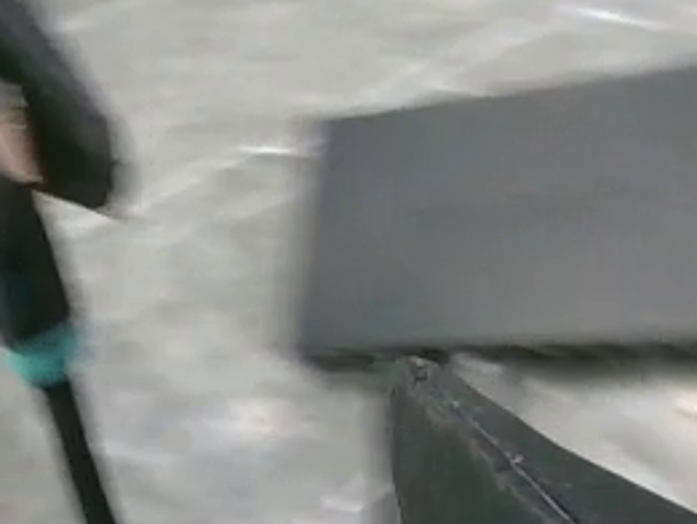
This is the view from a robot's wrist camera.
Tell me the distance from the camera to the spot at (495, 81). -> 438 mm
What depth would a depth sensor at the camera report for the spot at (650, 188)? -> 366 mm
Estimate how far from the lens the spot at (380, 217) is. -> 404 mm
Estimate depth: the spot at (628, 167). -> 372 mm
Depth estimate for the spot at (263, 217), please. -> 458 mm
Please identify which of the spot at (247, 255) and the spot at (506, 204) is nearest the camera. -> the spot at (506, 204)
Find the distance between the spot at (506, 204) and the spot at (495, 81). -> 74 mm
